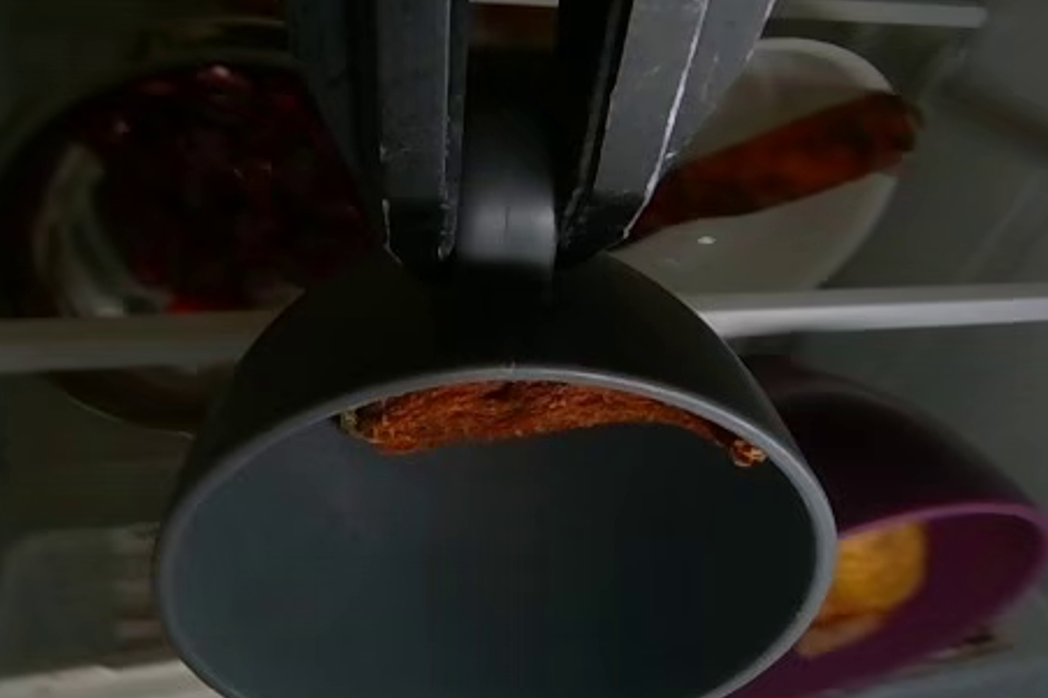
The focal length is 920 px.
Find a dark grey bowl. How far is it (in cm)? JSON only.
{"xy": [546, 592], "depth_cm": 18.5}
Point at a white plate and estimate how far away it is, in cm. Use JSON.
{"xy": [798, 244], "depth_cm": 41.5}
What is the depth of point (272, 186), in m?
0.360
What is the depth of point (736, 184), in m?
0.389
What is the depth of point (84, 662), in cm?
23.4
